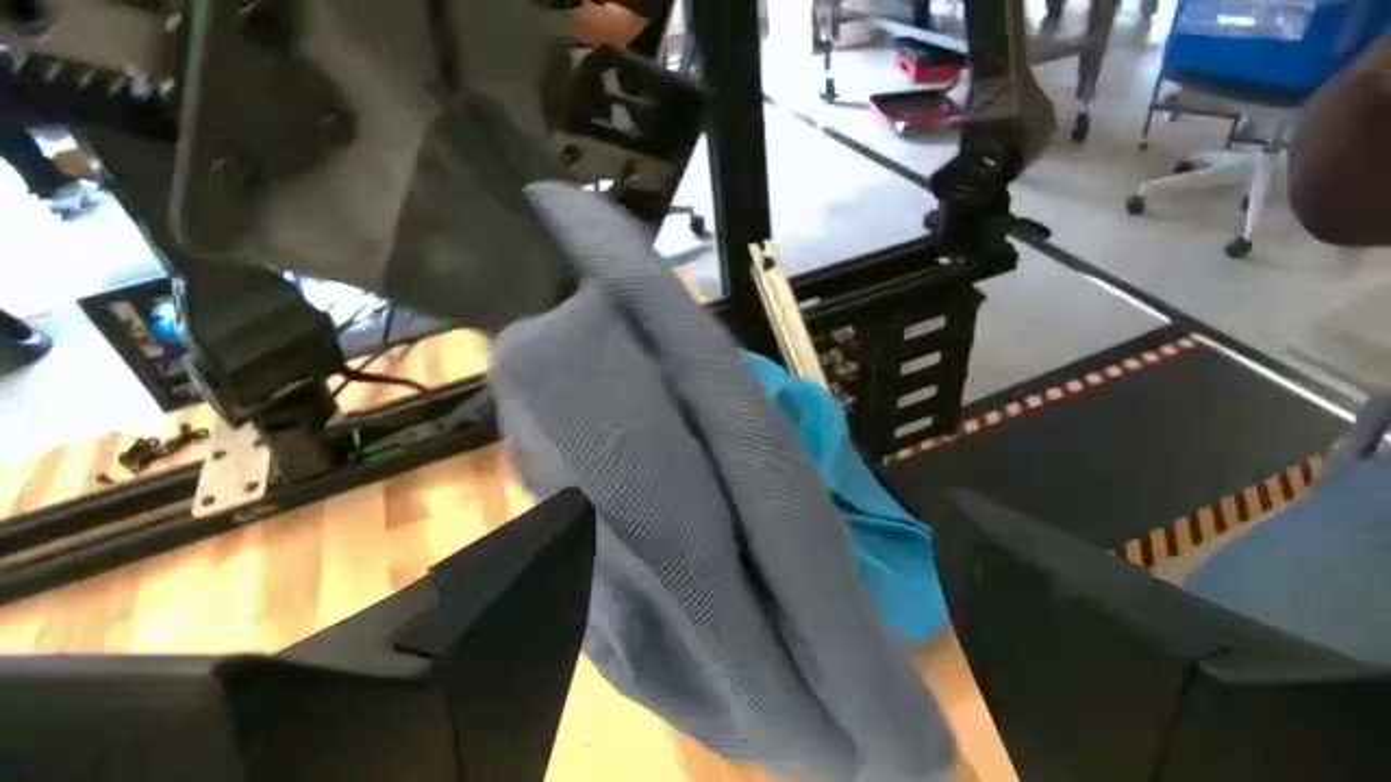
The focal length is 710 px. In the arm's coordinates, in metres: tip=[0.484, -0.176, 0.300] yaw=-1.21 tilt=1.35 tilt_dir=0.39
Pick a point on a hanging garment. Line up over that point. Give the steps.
Hanging garment: pixel (696, 541)
Spot straight below the gripper: (768, 526)
Offset right in the picture: about -0.011 m
Offset up in the picture: about -0.001 m
Picture right, in the arm's axes = (cos(yaw), sin(yaw)) = (cos(-1.21), sin(-1.21)) = (0.353, -0.936)
Picture up, in the arm's axes = (-sin(yaw), cos(yaw)) = (0.936, 0.353)
Move = offset right * picture right + offset up * picture up = -0.011 * (0.353, -0.936) + (-0.001) * (0.936, 0.353) = (-0.005, 0.010) m
Target = tip + move = (0.484, -0.176) + (-0.005, 0.010) = (0.479, -0.166) m
Distance to move = sqrt((-0.005)^2 + 0.010^2) = 0.011 m
Lined up to begin with (within 0.02 m)? 0.011 < 0.02, so yes
